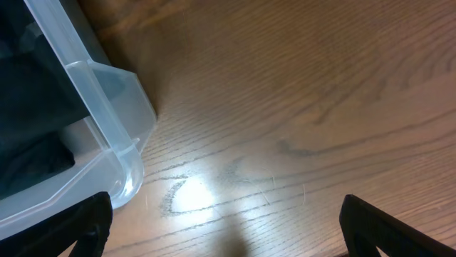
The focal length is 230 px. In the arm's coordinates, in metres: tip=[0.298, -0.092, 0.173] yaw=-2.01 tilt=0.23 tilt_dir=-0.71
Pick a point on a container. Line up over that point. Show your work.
Container: pixel (94, 140)
Spot straight below the gripper: (217, 125)
Error right in the image: about -0.145 m
Error up in the image: about -0.017 m
Image right, in the arm's axes = (cos(yaw), sin(yaw)) = (cos(-2.01), sin(-2.01)) = (-0.425, -0.905)
Image up, in the arm's axes = (-sin(yaw), cos(yaw)) = (0.905, -0.425)
Move = error right * image right + error up * image up = -0.145 * (-0.425, -0.905) + (-0.017) * (0.905, -0.425) = (0.046, 0.138) m
Goal = tip + move = (0.298, -0.092) + (0.046, 0.138) = (0.344, 0.046) m
Distance to move = sqrt(0.046^2 + 0.138^2) = 0.145 m
Lined up before the move (within 0.02 m)? 0.145 >= 0.02, so no
